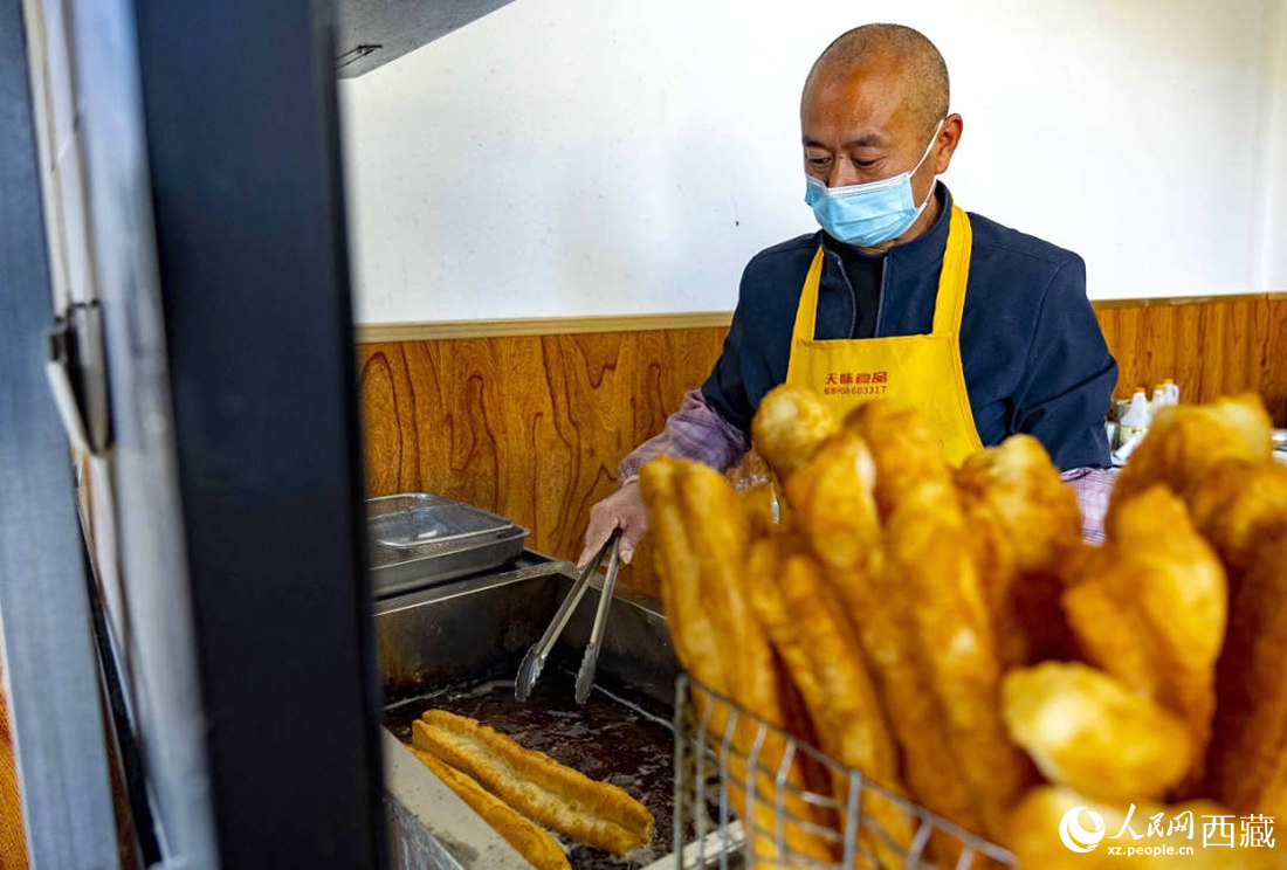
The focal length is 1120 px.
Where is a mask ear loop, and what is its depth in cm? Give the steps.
Pixel: (922, 161)
Edge pixels: (916, 213), (941, 119)
Span in pixels = √((941 - 916)² + (213 - 119)²) = 97 px
Actual span ≈ 11.0 cm
Depth = focal length × actual span / span in pixels = 1120 × 11.0 / 97 = 127.0 cm
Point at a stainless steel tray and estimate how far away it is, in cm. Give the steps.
Pixel: (434, 540)
Edge pixels: (370, 541), (527, 537)
Span in pixels = √((527 - 370)² + (541 - 537)²) = 157 px
Actual span ≈ 18.1 cm
Depth = focal length × actual span / span in pixels = 1120 × 18.1 / 157 = 129.1 cm
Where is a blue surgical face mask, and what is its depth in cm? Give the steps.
Pixel: (869, 206)
Edge pixels: (818, 221), (934, 186)
Span in pixels = √((934 - 818)² + (221 - 186)²) = 121 px
Actual span ≈ 14.0 cm
Depth = focal length × actual span / span in pixels = 1120 × 14.0 / 121 = 129.6 cm
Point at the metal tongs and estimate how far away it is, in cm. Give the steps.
Pixel: (565, 618)
Edge pixels: (524, 701), (620, 529)
Span in pixels = √((620 - 524)² + (701 - 529)²) = 197 px
Actual span ≈ 18.0 cm
Depth = focal length × actual span / span in pixels = 1120 × 18.0 / 197 = 102.3 cm
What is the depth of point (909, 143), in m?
1.262
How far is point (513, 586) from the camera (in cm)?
124.4
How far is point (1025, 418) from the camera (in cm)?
125.7
